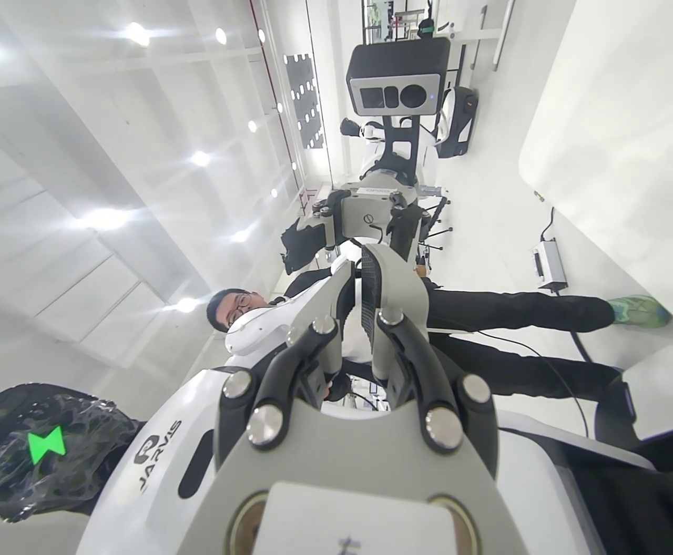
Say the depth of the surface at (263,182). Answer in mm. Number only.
4999
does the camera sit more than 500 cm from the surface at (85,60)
no
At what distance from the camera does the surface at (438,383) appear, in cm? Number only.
6.4
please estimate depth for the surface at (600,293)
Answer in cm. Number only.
104.3
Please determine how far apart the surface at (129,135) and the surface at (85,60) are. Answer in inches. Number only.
29.4
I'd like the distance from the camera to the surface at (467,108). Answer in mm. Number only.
2304
